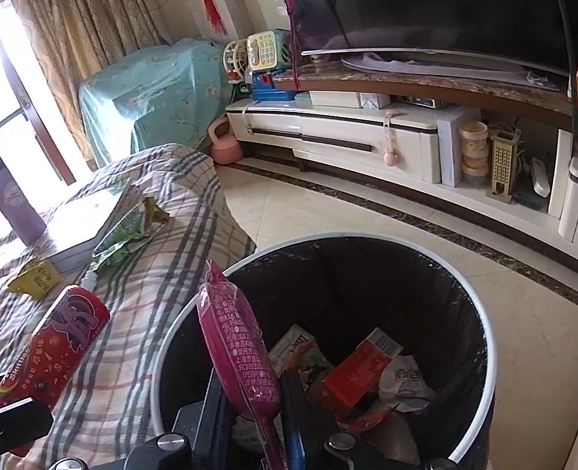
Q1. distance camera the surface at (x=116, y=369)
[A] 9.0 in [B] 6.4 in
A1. A

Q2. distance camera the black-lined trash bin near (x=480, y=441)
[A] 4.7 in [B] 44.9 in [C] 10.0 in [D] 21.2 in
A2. A

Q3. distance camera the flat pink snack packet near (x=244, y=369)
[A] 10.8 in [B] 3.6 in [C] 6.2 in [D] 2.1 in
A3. B

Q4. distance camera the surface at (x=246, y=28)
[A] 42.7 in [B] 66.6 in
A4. B

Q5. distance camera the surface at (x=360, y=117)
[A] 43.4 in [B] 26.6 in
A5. A

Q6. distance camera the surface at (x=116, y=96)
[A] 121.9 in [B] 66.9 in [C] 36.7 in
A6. B

